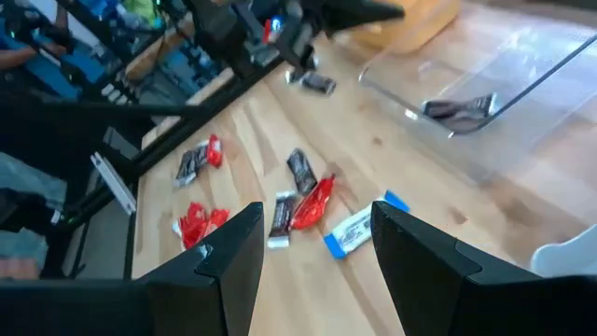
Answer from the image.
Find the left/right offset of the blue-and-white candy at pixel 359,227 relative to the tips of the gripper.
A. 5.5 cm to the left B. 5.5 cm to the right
B
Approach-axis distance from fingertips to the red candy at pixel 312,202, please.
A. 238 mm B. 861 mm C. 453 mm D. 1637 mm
A
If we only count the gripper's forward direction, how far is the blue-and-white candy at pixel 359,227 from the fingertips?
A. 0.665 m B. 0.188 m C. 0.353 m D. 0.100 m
B
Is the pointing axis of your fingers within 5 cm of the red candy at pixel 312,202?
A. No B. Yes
A
